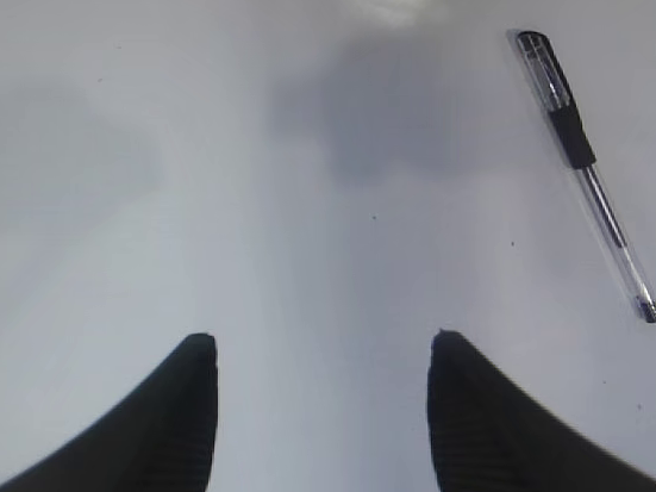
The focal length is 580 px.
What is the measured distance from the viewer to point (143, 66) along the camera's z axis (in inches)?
9.80

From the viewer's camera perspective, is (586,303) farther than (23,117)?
Yes

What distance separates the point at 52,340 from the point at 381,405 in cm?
14.9

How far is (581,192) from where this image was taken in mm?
283

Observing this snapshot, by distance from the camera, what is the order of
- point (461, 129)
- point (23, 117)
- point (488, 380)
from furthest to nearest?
1. point (461, 129)
2. point (23, 117)
3. point (488, 380)

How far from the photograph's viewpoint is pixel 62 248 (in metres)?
0.250

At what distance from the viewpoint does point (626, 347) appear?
0.293 meters

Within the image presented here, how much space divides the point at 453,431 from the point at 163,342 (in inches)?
7.20

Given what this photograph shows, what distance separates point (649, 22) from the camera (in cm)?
28.1

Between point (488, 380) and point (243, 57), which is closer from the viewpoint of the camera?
point (488, 380)

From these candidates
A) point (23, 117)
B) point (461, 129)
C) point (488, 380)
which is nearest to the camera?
point (488, 380)

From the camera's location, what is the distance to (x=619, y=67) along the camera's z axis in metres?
0.281

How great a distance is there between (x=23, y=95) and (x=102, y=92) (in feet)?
0.106

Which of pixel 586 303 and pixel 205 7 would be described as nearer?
pixel 205 7

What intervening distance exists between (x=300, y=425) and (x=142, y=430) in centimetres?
19.8

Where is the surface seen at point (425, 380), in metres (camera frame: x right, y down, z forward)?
(0.045, 0.063, 0.279)

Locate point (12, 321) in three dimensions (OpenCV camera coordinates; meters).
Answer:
(-0.134, 0.032, 0.250)

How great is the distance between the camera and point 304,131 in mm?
261

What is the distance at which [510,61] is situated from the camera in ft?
0.895

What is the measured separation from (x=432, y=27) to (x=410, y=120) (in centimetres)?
4.3

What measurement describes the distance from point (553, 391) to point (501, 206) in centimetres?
9.2

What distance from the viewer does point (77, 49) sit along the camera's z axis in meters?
0.244

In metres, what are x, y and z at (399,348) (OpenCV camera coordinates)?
(0.033, 0.047, 0.276)
